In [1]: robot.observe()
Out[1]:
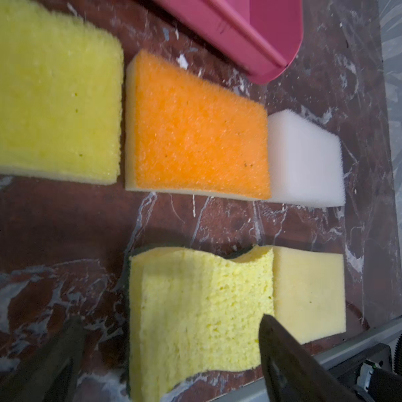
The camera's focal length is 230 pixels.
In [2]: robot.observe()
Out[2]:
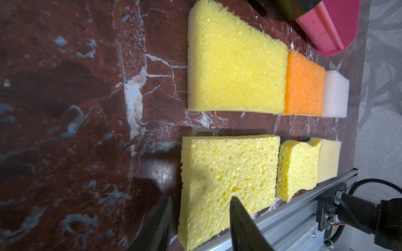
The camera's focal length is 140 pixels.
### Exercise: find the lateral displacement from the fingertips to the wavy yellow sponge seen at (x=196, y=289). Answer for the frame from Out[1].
About 0.6 inches to the right.

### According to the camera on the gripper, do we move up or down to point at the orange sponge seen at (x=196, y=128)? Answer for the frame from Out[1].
Shift up.

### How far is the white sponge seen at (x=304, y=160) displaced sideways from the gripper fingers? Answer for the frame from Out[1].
For the white sponge seen at (x=304, y=160): 4.7 inches to the right.

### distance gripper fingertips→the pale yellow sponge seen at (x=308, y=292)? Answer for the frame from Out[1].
6.1 inches away.

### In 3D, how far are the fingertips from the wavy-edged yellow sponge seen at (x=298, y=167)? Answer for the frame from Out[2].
I estimate 6.2 inches.

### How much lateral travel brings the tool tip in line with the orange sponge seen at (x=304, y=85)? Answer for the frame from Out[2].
For the orange sponge seen at (x=304, y=85): 5.4 inches to the right.

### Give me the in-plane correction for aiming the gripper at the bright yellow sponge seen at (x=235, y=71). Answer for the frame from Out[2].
1.1 inches to the right and 2.9 inches up.

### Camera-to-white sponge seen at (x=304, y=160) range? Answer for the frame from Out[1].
Looks like 7.8 inches.

